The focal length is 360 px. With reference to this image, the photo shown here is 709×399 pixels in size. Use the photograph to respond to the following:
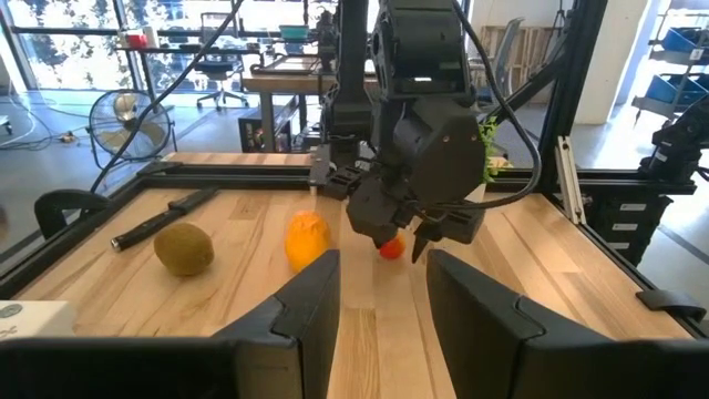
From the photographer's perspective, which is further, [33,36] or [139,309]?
[33,36]

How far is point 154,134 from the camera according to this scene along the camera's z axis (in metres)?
2.895

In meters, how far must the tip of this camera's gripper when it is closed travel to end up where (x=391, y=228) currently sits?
0.238

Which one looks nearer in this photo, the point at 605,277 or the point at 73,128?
the point at 605,277

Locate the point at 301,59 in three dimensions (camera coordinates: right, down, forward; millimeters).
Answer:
(-355, -929, 2314)

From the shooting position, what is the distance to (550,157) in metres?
0.615

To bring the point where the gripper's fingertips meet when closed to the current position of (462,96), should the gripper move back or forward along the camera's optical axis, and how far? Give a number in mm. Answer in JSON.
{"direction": "forward", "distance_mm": 195}

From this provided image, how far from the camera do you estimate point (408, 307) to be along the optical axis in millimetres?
387

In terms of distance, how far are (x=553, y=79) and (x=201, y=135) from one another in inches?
130.77

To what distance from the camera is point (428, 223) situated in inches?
14.79

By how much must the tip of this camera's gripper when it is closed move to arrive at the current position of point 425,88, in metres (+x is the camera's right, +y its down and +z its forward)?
(0.048, -0.116, 0.193)

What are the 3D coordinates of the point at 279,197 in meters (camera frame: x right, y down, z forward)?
(-0.133, -0.009, 0.620)

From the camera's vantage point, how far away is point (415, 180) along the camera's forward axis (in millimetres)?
278

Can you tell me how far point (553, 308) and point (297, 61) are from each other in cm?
221.1

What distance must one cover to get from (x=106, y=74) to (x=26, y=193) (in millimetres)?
1901

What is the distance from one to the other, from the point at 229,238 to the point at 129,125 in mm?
2938

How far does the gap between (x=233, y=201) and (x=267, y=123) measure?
1419mm

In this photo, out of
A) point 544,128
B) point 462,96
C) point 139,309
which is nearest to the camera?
point 462,96

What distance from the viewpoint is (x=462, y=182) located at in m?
0.290

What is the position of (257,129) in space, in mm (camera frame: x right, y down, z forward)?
(-663, -494, 2397)

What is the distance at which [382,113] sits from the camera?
0.333 m

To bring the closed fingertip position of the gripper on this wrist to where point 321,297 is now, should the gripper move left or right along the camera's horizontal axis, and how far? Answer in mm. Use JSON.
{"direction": "left", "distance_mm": 17}

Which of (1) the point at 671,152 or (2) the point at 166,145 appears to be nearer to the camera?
(1) the point at 671,152

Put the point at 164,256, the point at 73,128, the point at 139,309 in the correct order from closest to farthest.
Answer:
1. the point at 139,309
2. the point at 164,256
3. the point at 73,128

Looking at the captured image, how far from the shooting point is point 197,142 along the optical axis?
125.58 inches

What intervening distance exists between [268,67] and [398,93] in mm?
1947

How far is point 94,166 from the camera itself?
2857mm
